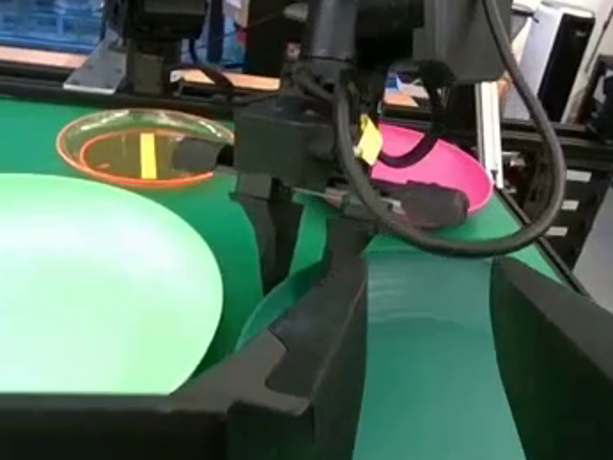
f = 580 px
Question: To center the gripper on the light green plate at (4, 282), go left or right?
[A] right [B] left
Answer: B

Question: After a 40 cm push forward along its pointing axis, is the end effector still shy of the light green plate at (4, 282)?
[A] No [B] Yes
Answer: A

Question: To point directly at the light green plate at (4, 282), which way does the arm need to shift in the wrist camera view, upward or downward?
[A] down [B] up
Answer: A

